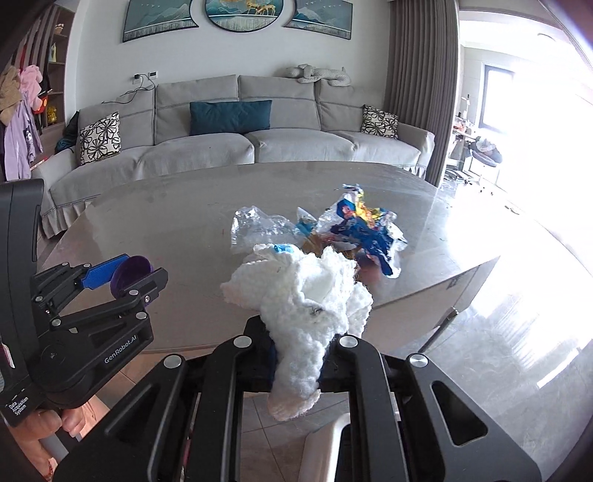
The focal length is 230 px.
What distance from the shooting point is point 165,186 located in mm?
595

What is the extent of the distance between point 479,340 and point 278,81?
229.1cm

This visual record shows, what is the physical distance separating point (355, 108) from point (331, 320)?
7.813 ft

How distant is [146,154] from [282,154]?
2.854 ft

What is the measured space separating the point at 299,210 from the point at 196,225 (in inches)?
8.08

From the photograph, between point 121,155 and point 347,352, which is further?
point 121,155

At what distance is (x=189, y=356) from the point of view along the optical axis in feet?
0.72

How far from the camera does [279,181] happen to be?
0.63m

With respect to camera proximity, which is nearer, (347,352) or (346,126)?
(347,352)

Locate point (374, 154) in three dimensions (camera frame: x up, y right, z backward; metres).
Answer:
(0.692, 0.612, -1.589)

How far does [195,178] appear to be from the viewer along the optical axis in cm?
65.2

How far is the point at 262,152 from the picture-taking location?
4.298 feet

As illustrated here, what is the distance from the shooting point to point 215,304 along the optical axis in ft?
0.89

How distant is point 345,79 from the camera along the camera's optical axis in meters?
1.77

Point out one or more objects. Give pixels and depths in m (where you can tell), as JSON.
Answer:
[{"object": "teal cushion", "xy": [230, 116], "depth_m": 1.464}, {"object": "white crumpled cloth", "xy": [304, 296]}]

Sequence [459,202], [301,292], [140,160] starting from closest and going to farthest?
[301,292], [459,202], [140,160]

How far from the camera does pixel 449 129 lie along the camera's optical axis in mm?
1618

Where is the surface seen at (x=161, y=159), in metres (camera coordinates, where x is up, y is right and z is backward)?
(0.495, -0.782, -1.096)
